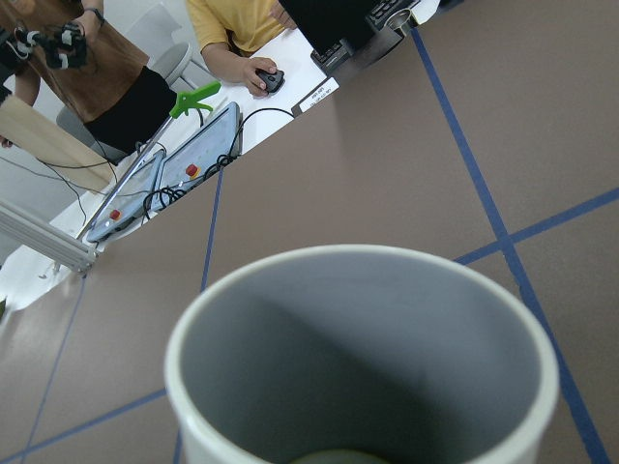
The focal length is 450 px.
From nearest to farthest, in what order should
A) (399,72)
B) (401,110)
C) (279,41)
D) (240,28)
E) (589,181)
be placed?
(589,181), (401,110), (399,72), (279,41), (240,28)

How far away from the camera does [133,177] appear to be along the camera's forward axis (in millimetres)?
1349

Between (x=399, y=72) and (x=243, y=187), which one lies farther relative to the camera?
(x=243, y=187)

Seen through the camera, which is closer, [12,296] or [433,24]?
[433,24]

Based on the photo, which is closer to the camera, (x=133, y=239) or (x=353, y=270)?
(x=353, y=270)

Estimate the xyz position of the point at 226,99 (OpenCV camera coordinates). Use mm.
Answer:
(-247, -388, 1317)

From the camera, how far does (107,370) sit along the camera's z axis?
69.0 centimetres

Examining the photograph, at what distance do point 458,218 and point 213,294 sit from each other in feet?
1.139

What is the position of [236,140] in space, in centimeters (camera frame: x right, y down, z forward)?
(-17.6, -21.4, 106.1)

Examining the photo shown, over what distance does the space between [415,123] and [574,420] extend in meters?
0.363

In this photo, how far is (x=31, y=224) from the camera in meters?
0.874

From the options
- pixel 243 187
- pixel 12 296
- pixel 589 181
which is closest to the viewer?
pixel 589 181

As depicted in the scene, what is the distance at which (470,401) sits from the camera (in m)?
0.127

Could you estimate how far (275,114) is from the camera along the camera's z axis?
1049 millimetres

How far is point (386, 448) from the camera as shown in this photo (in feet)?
0.511

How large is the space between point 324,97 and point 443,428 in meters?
0.724

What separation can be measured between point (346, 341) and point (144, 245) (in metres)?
0.783

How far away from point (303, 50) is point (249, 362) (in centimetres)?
113.5

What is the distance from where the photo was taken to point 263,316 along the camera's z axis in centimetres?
13.4

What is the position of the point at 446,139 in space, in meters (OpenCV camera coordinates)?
(0.150, -0.100, 0.493)

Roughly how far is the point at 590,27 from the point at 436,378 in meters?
0.468

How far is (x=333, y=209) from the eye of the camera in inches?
21.77

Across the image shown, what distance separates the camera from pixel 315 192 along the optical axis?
0.595 m
